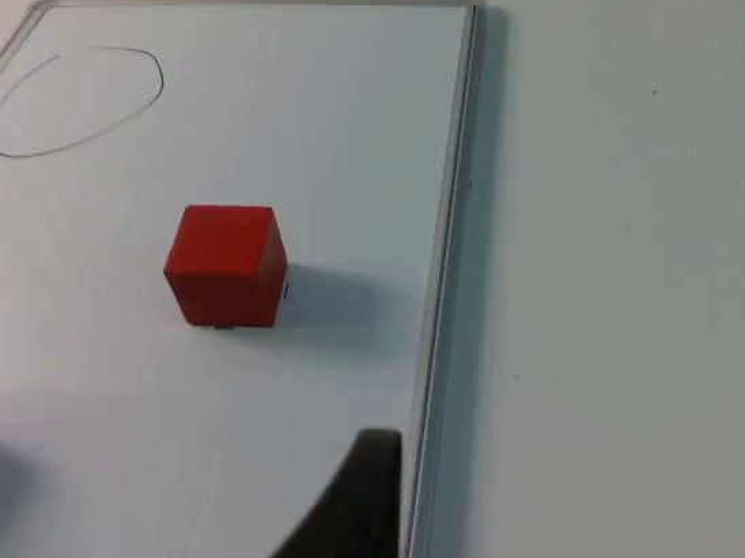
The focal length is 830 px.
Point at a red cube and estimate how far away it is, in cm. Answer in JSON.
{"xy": [224, 270], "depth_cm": 43.7}
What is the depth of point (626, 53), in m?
0.63
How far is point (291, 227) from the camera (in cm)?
52.6
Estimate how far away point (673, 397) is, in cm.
43.1
